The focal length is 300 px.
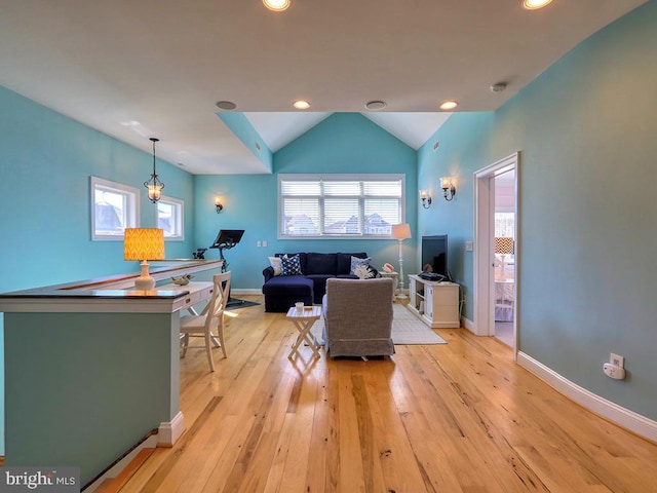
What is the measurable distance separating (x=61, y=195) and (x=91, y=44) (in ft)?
6.27

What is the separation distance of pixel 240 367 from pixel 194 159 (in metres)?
3.89

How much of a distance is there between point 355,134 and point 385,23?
489cm

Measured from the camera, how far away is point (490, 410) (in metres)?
2.16

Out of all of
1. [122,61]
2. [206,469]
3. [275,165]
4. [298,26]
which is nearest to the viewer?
[206,469]

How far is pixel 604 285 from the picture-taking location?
2.06 meters

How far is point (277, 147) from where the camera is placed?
258 inches

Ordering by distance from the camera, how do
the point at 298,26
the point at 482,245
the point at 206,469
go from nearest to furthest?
the point at 206,469
the point at 298,26
the point at 482,245

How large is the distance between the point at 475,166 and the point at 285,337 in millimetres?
3218

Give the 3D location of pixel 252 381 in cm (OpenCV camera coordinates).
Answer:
(-67, 118, 263)

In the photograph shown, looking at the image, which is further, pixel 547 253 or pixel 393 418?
pixel 547 253

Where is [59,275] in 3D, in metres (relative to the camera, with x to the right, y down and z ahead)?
(-2.87, 0.31, 3.22)

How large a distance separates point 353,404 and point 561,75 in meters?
3.02

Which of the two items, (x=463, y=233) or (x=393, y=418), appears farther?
(x=463, y=233)

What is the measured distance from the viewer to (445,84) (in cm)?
264

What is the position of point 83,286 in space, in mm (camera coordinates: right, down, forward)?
(-1820, 294, 2246)

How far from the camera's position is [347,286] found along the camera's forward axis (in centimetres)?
296

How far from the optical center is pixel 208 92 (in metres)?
2.79

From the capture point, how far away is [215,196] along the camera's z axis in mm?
6672

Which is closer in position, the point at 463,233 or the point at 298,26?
the point at 298,26

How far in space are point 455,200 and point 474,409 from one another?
10.1 feet

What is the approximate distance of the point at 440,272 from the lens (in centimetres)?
449

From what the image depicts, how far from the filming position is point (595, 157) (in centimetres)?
212
